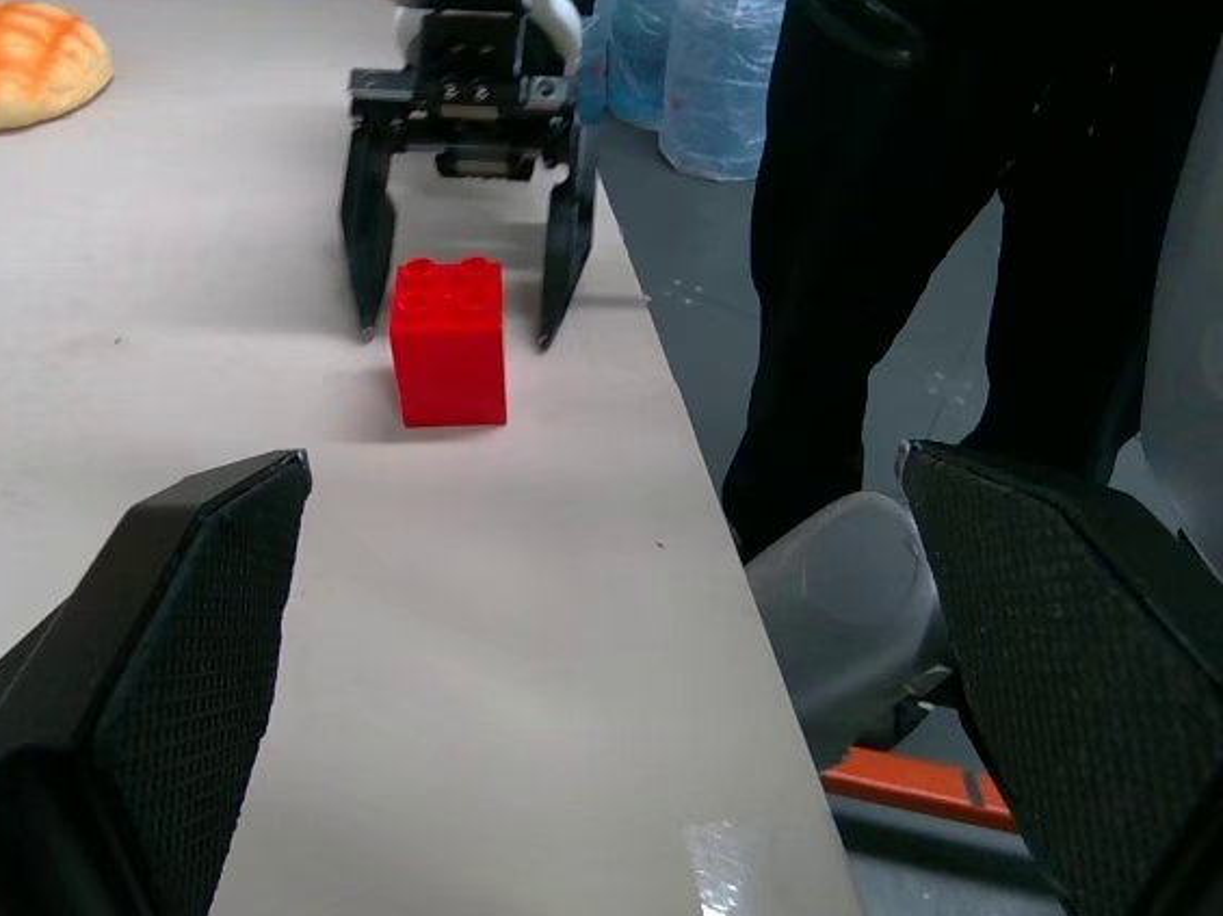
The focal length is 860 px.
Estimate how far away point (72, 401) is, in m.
0.250
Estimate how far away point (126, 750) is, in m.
0.059
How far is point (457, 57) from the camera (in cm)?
26.5
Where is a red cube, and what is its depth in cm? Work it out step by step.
Position in the image: (446, 341)
Endpoints: (445, 262), (450, 424)
Apparent size = sqrt((450 - 445)**2 + (424 - 262)**2) = 162 px
Actual size ~ 4.5 cm
Depth = focal length * actual size / apparent size = 860 * 4.5 / 162 = 23.9 cm
